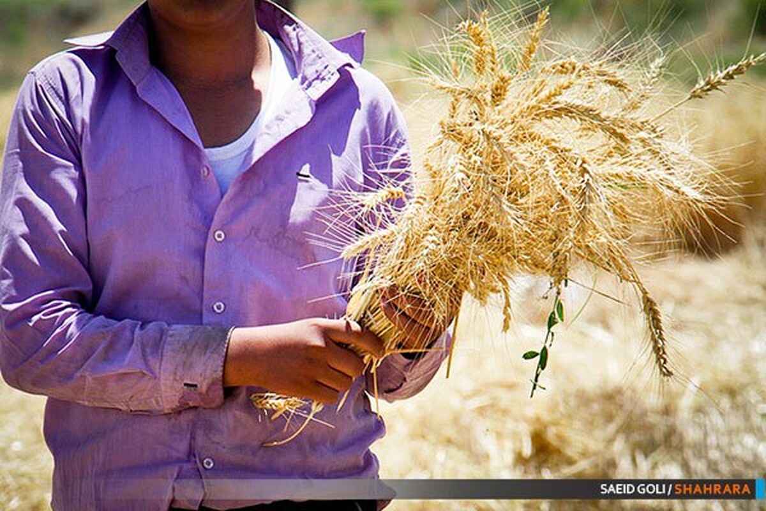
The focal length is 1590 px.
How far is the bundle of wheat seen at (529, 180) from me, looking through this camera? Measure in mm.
Looks like 1657 mm.
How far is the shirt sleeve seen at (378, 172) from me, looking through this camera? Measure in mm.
Looks like 1691 mm.
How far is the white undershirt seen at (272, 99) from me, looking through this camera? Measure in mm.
Looks like 1719 mm.
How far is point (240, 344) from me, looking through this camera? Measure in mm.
Looks like 1616 mm.
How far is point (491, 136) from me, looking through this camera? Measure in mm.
Looks like 1633 mm.
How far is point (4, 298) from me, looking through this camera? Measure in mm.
Looks like 1583 mm.
